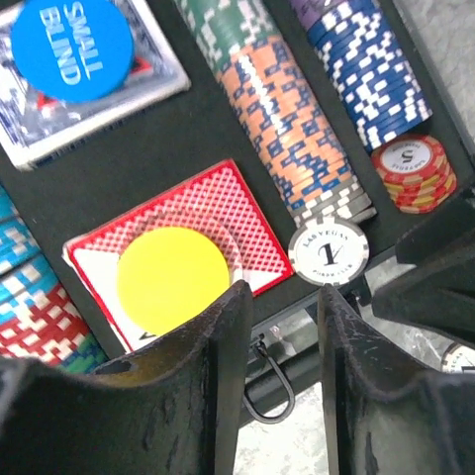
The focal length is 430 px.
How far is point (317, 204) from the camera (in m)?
0.207
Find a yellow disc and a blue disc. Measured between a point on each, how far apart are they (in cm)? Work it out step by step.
Yellow disc: pixel (172, 272), depth ≈ 19.0 cm
Blue disc: pixel (70, 37), depth ≈ 18.2 cm
Offset across the image ≈ 11.0 cm
Depth offset = 19.0 - 18.2 = 0.8 cm
Distance = √(offset across the image² + depth offset²) = √(11.0² + 0.8²) = 11.0 cm
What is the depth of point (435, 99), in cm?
23.0
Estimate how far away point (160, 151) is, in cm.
21.0
